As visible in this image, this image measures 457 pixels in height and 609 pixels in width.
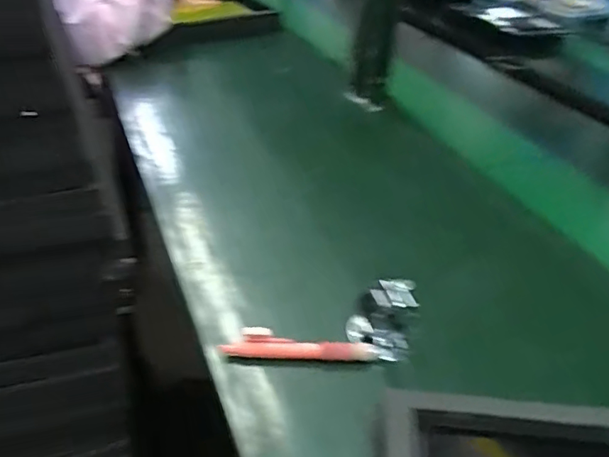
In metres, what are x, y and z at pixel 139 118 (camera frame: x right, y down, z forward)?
(-0.245, -0.163, 0.774)

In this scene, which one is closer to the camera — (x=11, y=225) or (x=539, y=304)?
(x=539, y=304)

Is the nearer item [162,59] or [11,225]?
[11,225]

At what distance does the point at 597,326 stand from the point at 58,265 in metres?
0.662

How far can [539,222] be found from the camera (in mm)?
578

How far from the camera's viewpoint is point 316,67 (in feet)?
2.970

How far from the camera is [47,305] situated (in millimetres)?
781

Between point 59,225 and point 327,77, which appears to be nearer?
point 59,225

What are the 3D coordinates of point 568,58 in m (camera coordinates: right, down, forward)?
(0.608, -0.392, 1.229)

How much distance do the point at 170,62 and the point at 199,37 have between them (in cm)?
10.6

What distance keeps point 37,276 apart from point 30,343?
13.3 cm

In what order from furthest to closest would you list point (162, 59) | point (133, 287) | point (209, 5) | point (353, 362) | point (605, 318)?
point (209, 5)
point (162, 59)
point (133, 287)
point (605, 318)
point (353, 362)

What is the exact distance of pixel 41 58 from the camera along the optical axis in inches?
22.29

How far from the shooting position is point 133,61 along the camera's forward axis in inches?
38.84

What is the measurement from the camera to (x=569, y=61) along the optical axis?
1.226m

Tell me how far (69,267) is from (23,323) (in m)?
0.127

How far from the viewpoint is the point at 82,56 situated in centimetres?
94.9

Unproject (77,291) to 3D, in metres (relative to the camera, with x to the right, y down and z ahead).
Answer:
(-0.339, 0.093, 0.782)

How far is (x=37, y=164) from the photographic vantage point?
2.143 feet

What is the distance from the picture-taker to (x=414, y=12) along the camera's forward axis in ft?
4.119

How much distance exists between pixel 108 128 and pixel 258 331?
2.064 feet

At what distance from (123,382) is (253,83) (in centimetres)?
55.0

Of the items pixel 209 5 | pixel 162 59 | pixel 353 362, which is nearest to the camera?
pixel 353 362
